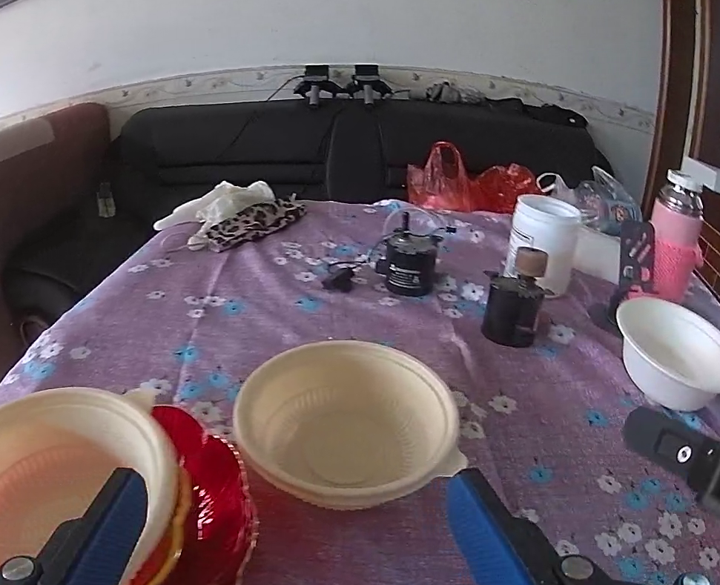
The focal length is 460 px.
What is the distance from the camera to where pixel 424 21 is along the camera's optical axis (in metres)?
1.507

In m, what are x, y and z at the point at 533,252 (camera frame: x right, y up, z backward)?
(0.167, 0.041, -0.416)

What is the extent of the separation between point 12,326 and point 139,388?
48.49 inches

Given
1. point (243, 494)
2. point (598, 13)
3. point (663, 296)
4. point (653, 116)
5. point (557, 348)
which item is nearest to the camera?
point (243, 494)

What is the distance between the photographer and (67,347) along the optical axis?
37.1 cm

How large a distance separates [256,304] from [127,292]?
15.7cm

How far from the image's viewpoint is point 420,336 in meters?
0.437

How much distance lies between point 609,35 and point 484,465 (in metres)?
1.938

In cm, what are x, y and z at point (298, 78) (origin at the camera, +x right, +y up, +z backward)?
(-21.1, 83.0, -161.6)

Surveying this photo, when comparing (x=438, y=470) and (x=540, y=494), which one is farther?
(x=540, y=494)

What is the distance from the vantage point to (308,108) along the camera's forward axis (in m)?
1.506

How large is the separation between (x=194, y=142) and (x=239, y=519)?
1.536 meters

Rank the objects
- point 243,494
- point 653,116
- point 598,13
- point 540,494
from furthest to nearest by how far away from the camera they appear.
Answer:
point 653,116 → point 598,13 → point 540,494 → point 243,494

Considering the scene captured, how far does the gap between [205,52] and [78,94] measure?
2.041 feet

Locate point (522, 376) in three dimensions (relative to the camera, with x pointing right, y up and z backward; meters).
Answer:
(0.149, -0.072, -0.392)

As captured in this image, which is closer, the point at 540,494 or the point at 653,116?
the point at 540,494

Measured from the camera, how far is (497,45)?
1.536 metres

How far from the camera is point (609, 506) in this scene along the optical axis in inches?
10.59

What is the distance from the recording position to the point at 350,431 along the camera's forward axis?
12.87 inches

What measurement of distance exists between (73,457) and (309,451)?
162mm

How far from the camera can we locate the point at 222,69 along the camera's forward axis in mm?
1594

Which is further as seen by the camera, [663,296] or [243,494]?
[663,296]

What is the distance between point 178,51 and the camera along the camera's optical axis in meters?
1.552
